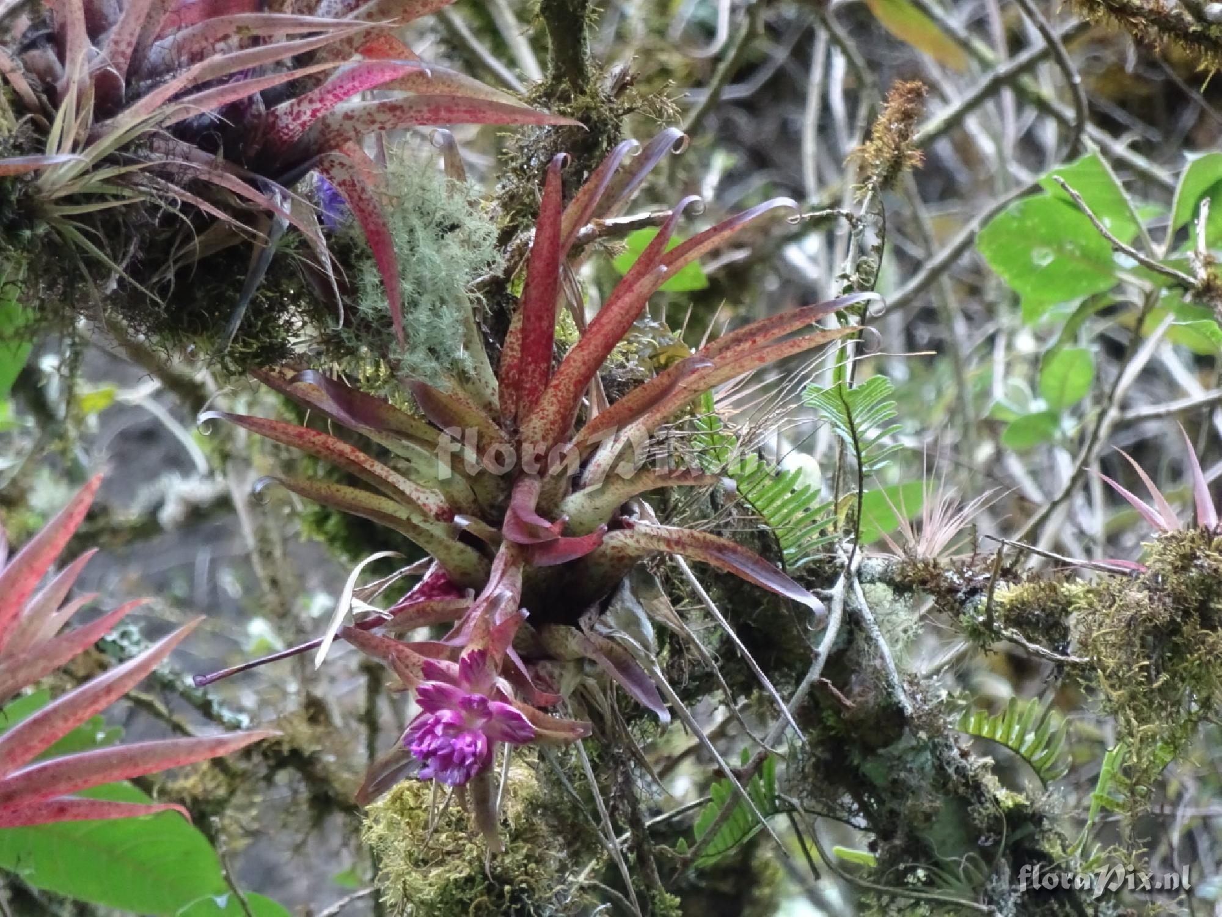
From this photo, how wide is the spiky leaf rosette seen at [531, 489]? Give it in inches. No need to be exact. -> 13 inches
Let me know the depth of the fern leaflet seen at [766, 490]. Give it in inches. No need to be exact. -> 35 inches
What is the depth value of the pale green lichen seen at [425, 272]? Give it in inches. No need to be exact. -> 32 inches
Measure the width of the pale green lichen seen at [425, 272] from the image. Give it in inches. No need to be exact. -> 3 inches
camera to the reddish pink leaf seen at [414, 115] distance pls
Give it in inches. No need to be exact. -> 31 inches
need distance the reddish pink leaf seen at [414, 115] to the fern leaflet seen at [766, 490]
Give it in inches. No need to be exact. -> 12 inches
